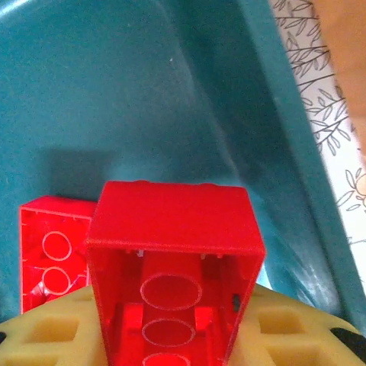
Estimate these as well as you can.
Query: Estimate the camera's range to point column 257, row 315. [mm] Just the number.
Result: 71
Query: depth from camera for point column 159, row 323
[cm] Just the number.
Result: 7.7
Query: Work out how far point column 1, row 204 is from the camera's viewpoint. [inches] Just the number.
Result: 5.6
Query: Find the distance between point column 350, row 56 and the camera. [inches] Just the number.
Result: 4.5
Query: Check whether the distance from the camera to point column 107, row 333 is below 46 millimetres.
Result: No
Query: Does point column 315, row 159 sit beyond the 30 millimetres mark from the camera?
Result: Yes
